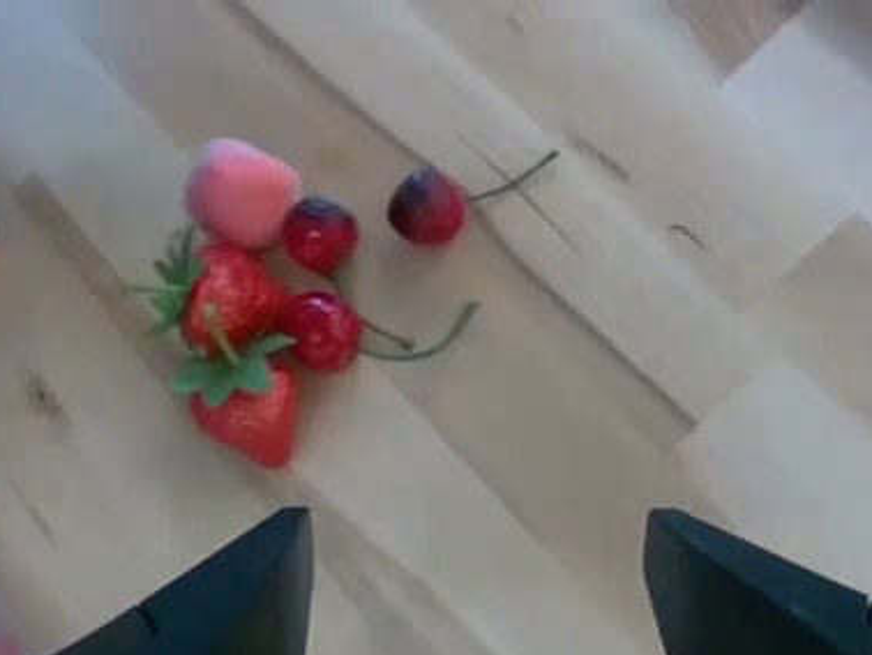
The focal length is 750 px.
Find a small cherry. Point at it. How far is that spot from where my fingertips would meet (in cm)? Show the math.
Where the fingertips would meet: at (500, 539), depth ~ 10.9 cm
Small cherry: at (321, 229), depth ~ 22.3 cm
Ahead = object depth - fingertip depth = 22.3 - 10.9 = 11.4 cm
Right of the fingertips ~ -4.2 cm
Down from the fingertips ~ -7.2 cm
Distance = sqrt(ahead**2 + right**2 + down**2) = sqrt(11.4**2 + (-4.2)**2 + (-7.2)**2) = 14.1 cm
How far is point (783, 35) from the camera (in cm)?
22.1
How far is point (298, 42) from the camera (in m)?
0.250
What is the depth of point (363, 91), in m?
0.244
